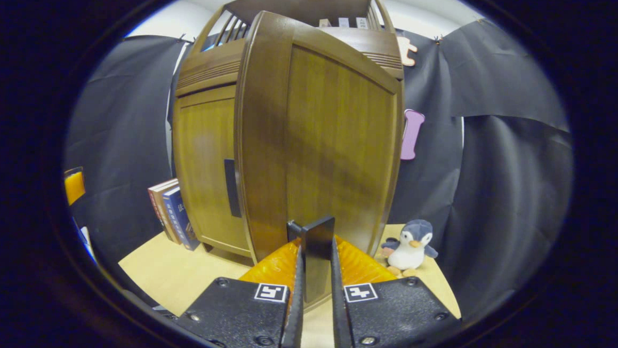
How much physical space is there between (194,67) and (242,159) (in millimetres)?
439

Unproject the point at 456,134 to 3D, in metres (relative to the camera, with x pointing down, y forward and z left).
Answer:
(-0.259, 0.692, -0.856)

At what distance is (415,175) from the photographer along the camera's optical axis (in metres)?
0.816

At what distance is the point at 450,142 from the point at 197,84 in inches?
46.14

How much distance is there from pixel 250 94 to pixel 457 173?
1080 mm

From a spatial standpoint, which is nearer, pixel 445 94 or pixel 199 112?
pixel 199 112

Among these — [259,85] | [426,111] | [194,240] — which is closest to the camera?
[259,85]

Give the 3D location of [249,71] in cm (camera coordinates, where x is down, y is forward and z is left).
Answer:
(-7.8, 9.0, 4.1)

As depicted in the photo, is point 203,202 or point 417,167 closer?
point 203,202

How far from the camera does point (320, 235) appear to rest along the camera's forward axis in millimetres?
117

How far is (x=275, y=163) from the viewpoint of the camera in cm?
12.8

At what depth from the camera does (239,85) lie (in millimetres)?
95

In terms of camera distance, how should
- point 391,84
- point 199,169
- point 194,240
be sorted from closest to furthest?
point 391,84
point 199,169
point 194,240

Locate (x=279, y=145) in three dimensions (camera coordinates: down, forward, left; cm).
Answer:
(-2.4, 12.6, 2.3)

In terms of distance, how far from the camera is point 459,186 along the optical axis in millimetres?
671

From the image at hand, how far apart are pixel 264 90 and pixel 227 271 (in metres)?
0.605

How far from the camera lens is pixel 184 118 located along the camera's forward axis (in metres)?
0.332

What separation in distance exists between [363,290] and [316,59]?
193 mm

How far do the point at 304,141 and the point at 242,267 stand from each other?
565 millimetres

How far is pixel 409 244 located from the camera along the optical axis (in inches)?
15.43

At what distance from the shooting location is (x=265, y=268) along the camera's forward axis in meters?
0.088

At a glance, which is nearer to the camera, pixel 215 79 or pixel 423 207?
pixel 215 79

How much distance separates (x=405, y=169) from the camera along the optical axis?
0.816 meters
